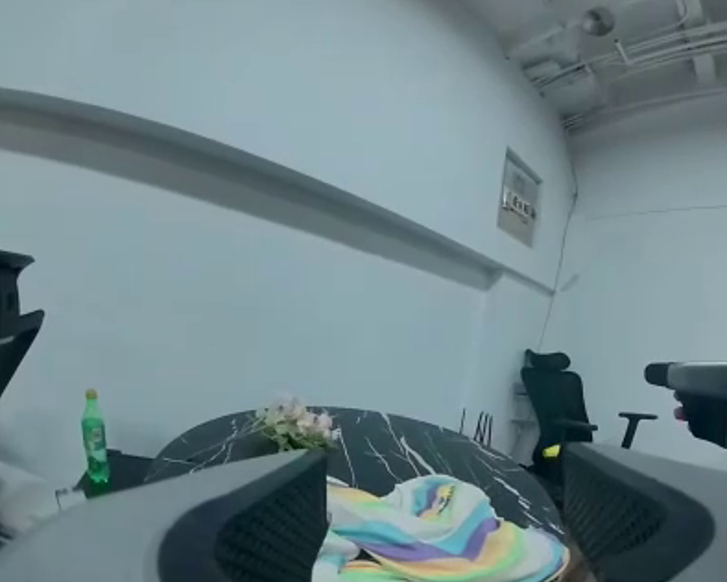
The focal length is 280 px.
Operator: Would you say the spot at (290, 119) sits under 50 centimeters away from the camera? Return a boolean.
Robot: False
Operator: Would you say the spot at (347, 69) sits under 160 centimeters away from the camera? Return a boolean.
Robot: True
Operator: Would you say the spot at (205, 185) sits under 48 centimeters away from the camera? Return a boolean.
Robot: False
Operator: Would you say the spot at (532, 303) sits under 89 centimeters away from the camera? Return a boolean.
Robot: False
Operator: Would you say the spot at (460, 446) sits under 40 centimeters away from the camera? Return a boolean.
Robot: False
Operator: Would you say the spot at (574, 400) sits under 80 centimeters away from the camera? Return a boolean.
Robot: False
